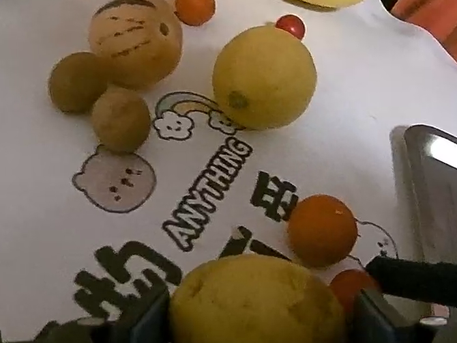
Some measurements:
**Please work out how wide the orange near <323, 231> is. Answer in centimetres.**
~3.1 centimetres.

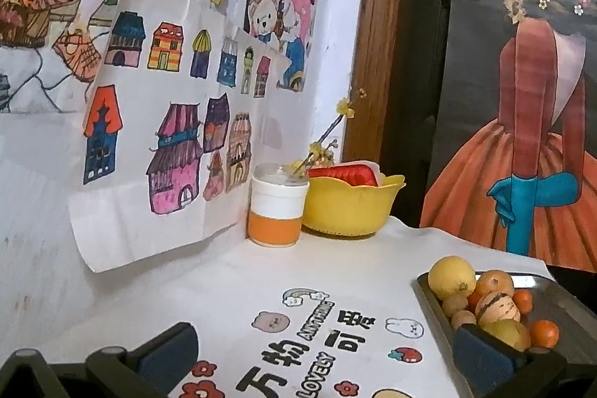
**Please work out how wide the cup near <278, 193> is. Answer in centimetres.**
~7.6 centimetres.

